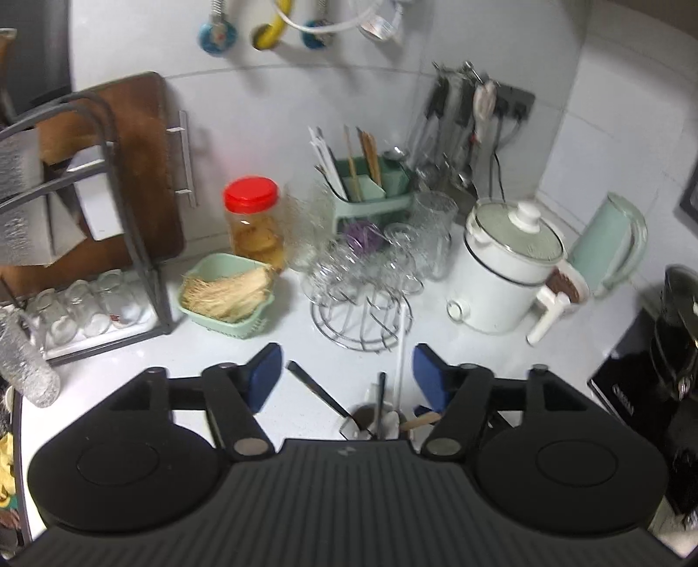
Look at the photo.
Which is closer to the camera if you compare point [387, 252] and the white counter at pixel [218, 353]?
The white counter at pixel [218, 353].
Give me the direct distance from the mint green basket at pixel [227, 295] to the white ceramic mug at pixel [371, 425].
Approximately 11.9 in.
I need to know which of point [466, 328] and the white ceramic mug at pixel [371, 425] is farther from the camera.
Point [466, 328].
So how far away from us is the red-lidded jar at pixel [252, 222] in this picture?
Approximately 19.9 in.
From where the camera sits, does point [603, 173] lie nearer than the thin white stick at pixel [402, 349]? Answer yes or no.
No.
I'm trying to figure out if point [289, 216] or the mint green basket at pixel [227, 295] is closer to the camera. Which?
The mint green basket at pixel [227, 295].
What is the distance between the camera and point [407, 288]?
Approximately 24.4 in.
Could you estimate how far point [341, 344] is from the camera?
Approximately 20.0 in.
